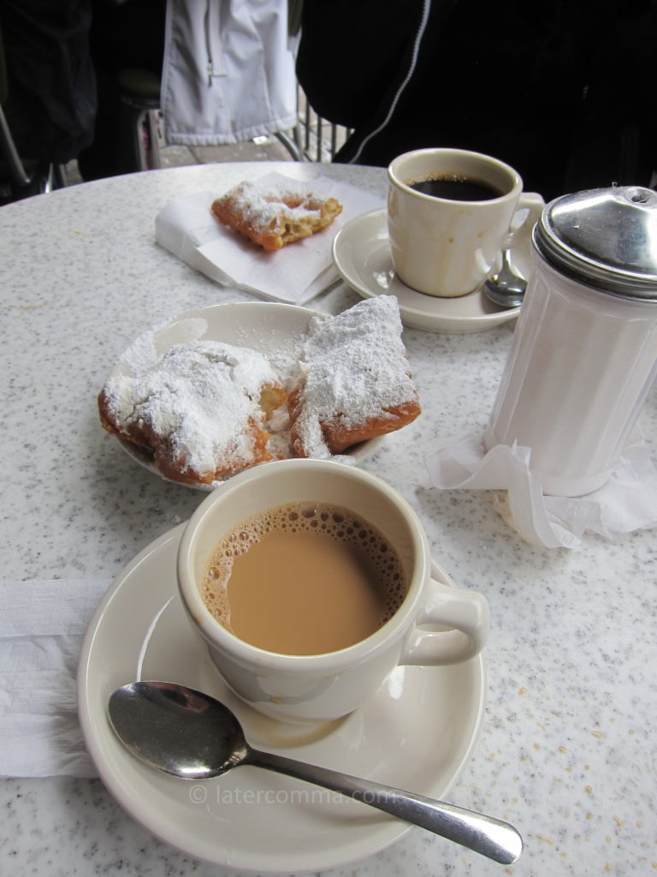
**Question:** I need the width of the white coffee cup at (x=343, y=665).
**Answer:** 9.1 centimeters

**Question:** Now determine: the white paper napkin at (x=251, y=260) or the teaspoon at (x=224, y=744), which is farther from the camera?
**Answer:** The white paper napkin

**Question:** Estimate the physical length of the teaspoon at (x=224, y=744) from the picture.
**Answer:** 15.1 centimeters

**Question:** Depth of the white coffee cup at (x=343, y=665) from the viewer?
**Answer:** 28.7 centimeters

